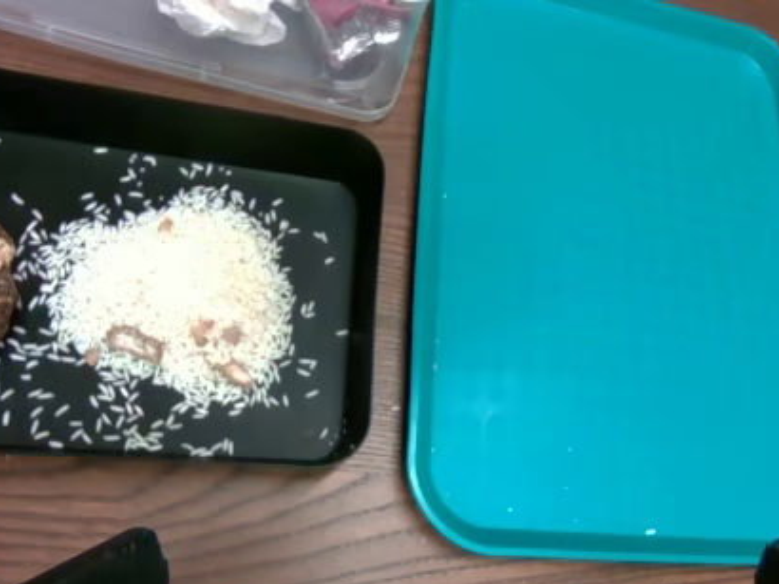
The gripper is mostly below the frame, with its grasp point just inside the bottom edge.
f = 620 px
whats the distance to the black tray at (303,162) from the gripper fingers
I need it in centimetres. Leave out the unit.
30.7

